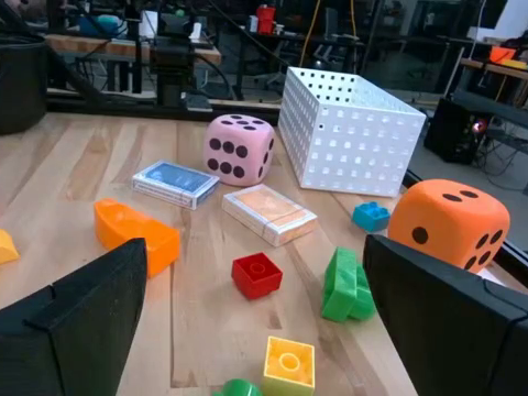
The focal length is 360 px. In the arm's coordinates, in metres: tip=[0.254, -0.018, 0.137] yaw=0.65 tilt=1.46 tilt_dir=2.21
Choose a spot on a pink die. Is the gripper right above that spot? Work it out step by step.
Pink die: pixel (238, 153)
Spot straight below the gripper: below the image
Offset right in the image ≈ 0.006 m
Offset up in the image ≈ 0.348 m
Image right, in the arm's axes = (cos(yaw), sin(yaw)) = (cos(0.65), sin(0.65)) = (0.796, 0.605)
Image up, in the arm's axes = (-sin(yaw), cos(yaw)) = (-0.605, 0.796)
Move = offset right * image right + offset up * image up = 0.006 * (0.796, 0.605) + 0.348 * (-0.605, 0.796) = (-0.206, 0.281) m
Target = tip + move = (0.254, -0.018) + (-0.206, 0.281) = (0.048, 0.263) m
Distance to move = sqrt((-0.206)^2 + 0.281^2) = 0.348 m
Lined up (within 0.02 m)? 0.348 >= 0.02, so no
